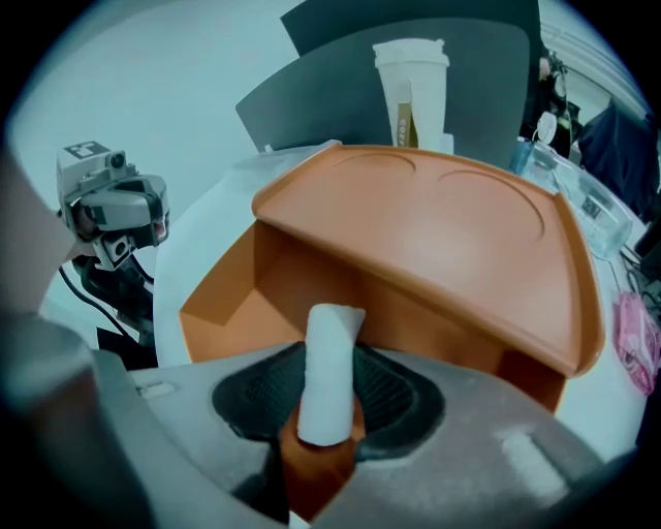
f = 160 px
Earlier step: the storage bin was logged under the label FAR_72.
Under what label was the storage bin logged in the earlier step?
The storage bin was logged under the label FAR_72.

How far off is the white roll at 334,336 from whoever took this picture, in millimetres? Digits only.
97

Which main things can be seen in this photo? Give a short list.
Box with lid, white roll, gripper, cup, table, robotic device

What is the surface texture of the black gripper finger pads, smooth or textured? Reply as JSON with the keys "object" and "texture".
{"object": "gripper finger pads", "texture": "textured"}

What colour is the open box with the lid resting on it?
Orange-brown

